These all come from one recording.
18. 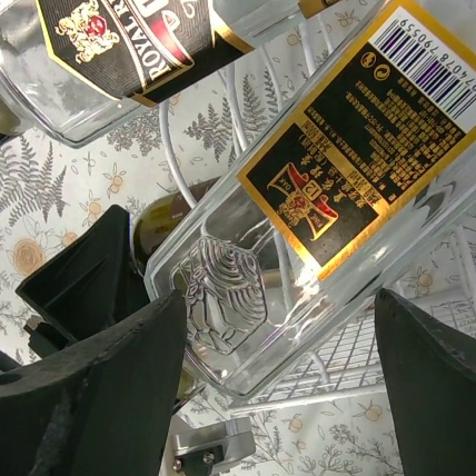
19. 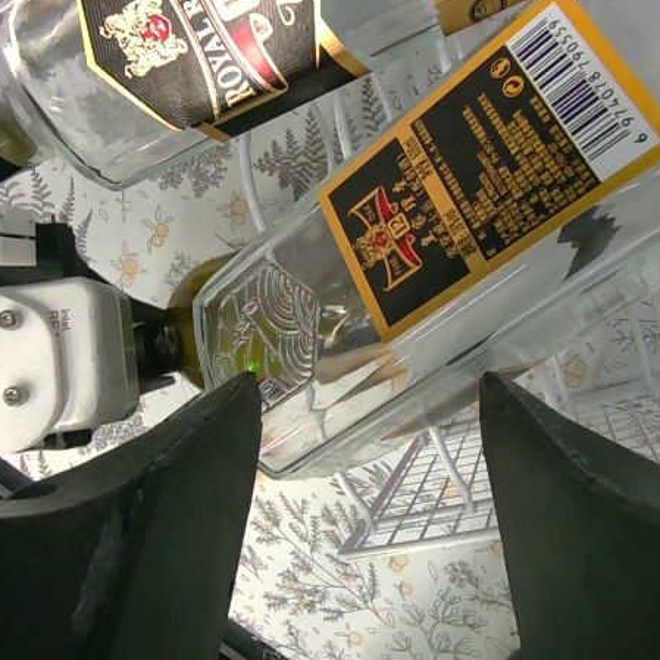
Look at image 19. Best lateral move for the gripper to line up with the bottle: right.
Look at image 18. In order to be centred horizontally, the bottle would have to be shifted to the right.
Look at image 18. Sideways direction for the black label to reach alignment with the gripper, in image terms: right.
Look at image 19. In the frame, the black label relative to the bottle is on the left.
